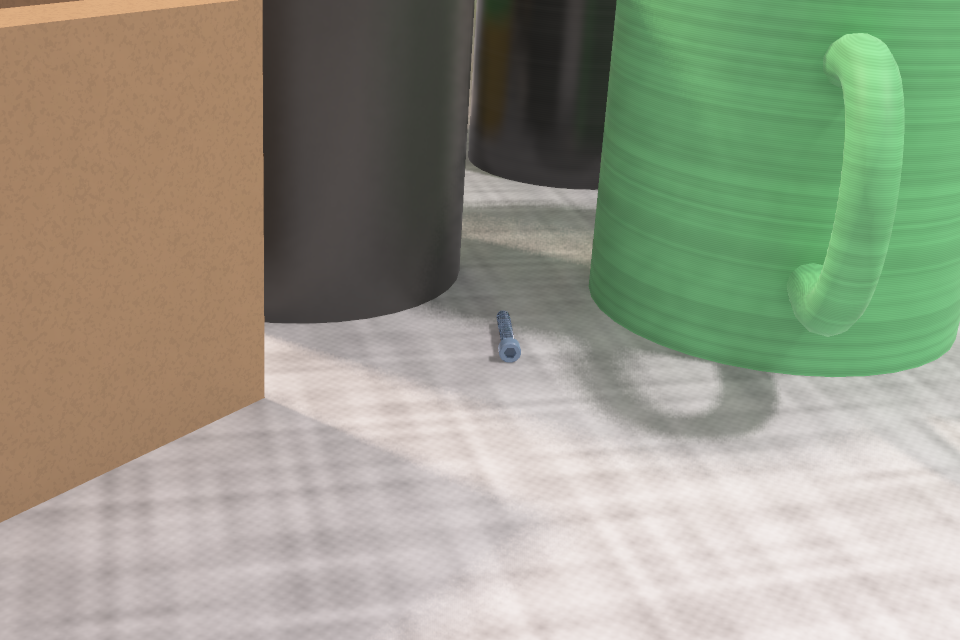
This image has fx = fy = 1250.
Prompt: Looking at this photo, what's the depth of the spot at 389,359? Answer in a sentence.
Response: The depth is 10.2 inches.

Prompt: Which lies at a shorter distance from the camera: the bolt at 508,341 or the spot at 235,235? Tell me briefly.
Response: Closer: the spot at 235,235

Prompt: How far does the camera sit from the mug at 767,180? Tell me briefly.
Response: Maybe 9.9 inches.

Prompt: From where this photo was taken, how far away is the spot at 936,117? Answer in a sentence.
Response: It's roughly 9.7 inches from the lens.

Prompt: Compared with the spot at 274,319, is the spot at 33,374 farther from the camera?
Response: No

